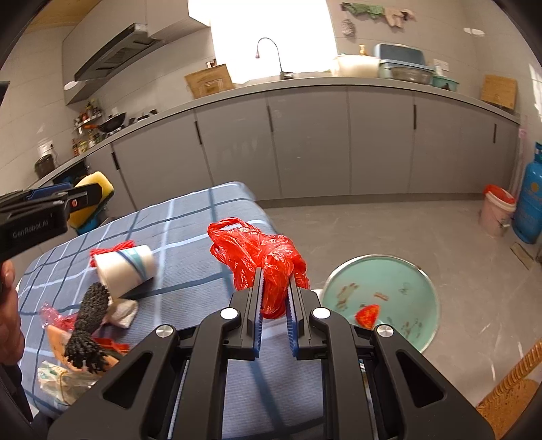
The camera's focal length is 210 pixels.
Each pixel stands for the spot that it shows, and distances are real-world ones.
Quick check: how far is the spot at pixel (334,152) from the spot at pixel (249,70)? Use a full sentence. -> The spot at pixel (334,152) and the spot at pixel (249,70) are 0.981 m apart.
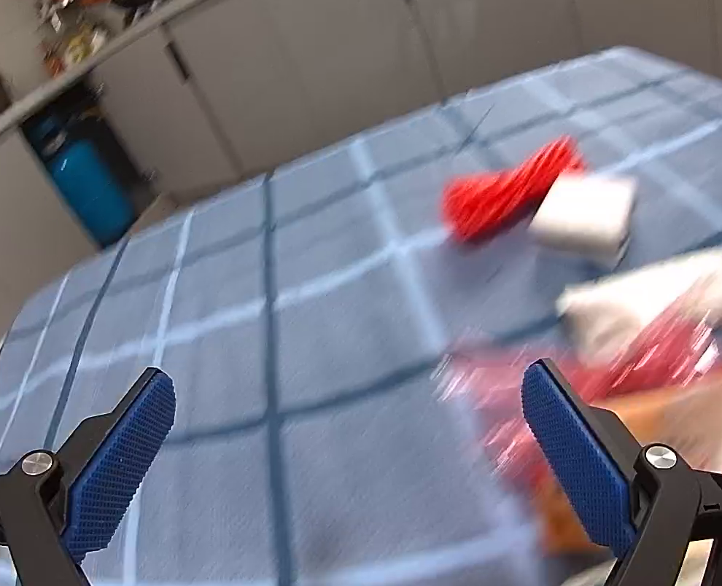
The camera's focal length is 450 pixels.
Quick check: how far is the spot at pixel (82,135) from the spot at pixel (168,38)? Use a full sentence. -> The spot at pixel (82,135) and the spot at pixel (168,38) are 0.654 m apart.
